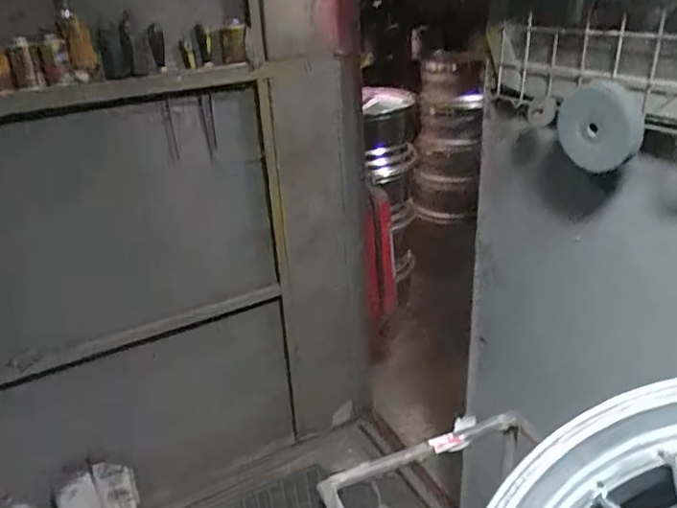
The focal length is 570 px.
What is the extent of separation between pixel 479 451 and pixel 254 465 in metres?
0.605

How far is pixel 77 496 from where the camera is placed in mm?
1343

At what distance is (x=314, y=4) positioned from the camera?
1186mm

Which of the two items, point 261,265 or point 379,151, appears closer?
point 261,265

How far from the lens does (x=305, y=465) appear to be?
159.7 cm

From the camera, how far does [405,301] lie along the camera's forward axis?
84.40 inches

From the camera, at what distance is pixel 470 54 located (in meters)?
2.549

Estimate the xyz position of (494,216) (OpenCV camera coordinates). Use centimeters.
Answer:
(28.5, -6.9, 104.2)

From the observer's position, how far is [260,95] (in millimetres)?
1291

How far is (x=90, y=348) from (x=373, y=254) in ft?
2.736

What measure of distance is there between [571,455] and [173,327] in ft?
3.506

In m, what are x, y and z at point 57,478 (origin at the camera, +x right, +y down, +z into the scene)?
(-0.716, 0.572, 1.450)

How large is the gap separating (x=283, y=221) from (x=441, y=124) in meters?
1.376

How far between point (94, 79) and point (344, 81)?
510 millimetres

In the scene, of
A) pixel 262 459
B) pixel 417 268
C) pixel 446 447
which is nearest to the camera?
pixel 446 447

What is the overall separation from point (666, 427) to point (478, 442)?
89.7 centimetres

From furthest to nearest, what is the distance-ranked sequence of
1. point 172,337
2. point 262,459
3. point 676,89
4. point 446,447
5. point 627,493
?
1. point 262,459
2. point 172,337
3. point 446,447
4. point 676,89
5. point 627,493

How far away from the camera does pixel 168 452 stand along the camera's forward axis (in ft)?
4.952

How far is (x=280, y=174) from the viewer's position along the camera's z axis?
4.300 feet

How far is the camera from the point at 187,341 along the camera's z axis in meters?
1.404

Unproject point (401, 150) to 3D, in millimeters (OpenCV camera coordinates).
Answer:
(201, -332, 1820)

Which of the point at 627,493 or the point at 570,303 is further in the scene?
the point at 570,303
